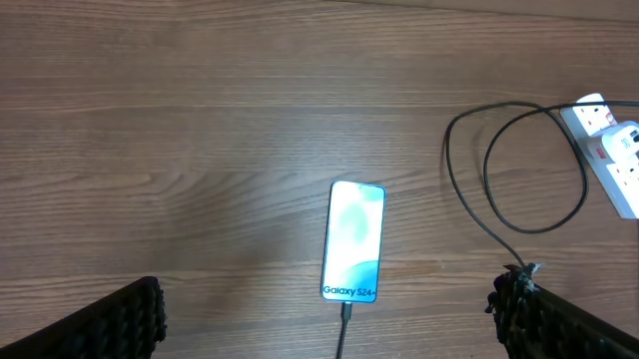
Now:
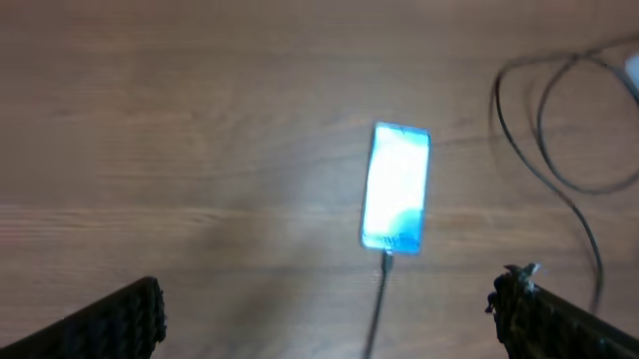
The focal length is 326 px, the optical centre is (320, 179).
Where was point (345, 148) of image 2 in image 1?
[304, 203]
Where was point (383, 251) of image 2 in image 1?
[342, 302]
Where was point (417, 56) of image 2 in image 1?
[372, 108]
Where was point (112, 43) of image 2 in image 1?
[61, 104]
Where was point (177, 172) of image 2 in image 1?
[137, 236]
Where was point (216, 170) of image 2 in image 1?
[176, 232]
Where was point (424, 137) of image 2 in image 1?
[379, 189]
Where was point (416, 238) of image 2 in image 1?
[372, 288]
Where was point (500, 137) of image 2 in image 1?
[449, 184]
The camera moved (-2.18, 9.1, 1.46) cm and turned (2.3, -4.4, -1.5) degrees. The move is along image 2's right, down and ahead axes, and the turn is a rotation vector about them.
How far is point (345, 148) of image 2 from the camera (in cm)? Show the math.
In image 1: (304, 203)
Lens distortion: small
With the camera's turn undone = (304, 203) rotated by (-2.3, 4.4, 1.5) degrees = (328, 216)
Parallax in y = 216 - 148 = 68 px
Pixels from centre = 216 - 179 = 37 px
Depth = (focal length * move down - pixels from centre * move ahead) / parallax = (326 * 9.1 - 37 * 1.46) / 68 = (2966.6 - 54.02) / 68 = 2912.58 / 68 = 42.8 cm
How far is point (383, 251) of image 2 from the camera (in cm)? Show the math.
In image 1: (342, 302)
Lens distortion: small
With the camera's turn undone = (342, 302) rotated by (-2.3, 4.4, 1.5) degrees = (364, 319)
Parallax in y = 319 - 251 = 68 px
Pixels from centre = 319 - 179 = 140 px
Depth = (focal length * move down - pixels from centre * move ahead) / parallax = (326 * 9.1 - 140 * 1.46) / 68 = (2966.6 - 204.4) / 68 = 2762.2 / 68 = 40.6 cm
